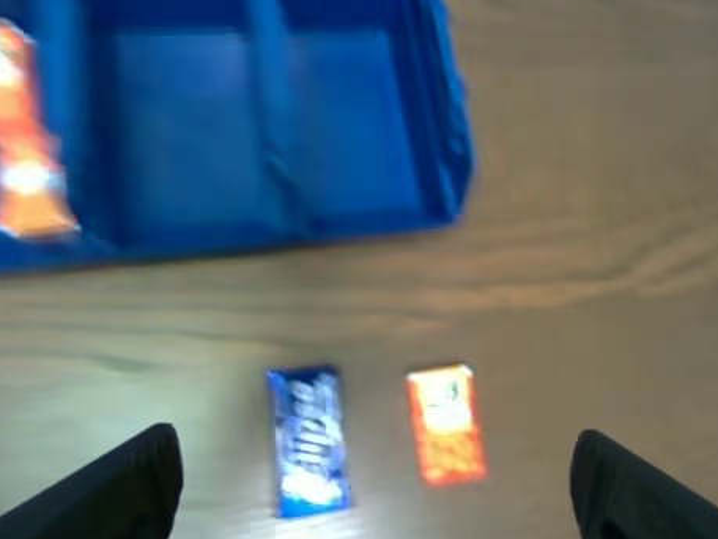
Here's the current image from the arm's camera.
1. Tell me whether the blue candy packet @ (309,438) is left or right of the end effector.
Left
2. Distance from the end of the fingers to the orange candy packet @ (443,424), please. In inches, please.
7.8 in
3. How far should I advance the hand so its fingertips are level with the blue candy packet @ (309,438) in inches?
4.8 in
